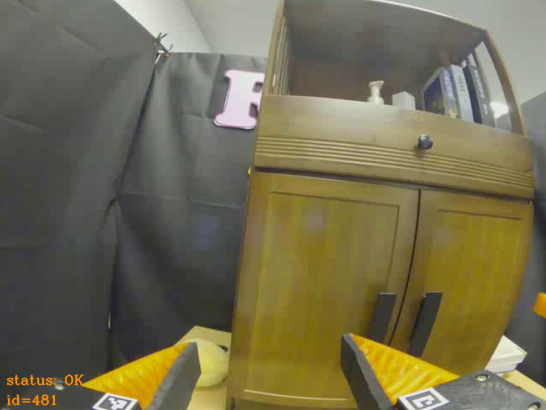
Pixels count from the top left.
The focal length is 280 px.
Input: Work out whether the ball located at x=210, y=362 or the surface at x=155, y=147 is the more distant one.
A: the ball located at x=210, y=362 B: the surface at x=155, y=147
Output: B
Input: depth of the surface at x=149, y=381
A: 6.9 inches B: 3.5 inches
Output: B
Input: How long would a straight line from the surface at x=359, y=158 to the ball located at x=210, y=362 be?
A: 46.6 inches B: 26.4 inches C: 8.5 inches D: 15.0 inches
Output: B
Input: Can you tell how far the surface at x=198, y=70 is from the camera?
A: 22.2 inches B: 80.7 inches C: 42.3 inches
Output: C
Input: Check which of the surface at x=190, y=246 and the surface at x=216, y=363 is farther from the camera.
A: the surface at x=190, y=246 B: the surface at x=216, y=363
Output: A
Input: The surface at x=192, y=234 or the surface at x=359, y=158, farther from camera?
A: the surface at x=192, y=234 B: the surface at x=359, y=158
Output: A
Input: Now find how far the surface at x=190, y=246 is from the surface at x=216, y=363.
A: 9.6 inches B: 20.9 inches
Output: B
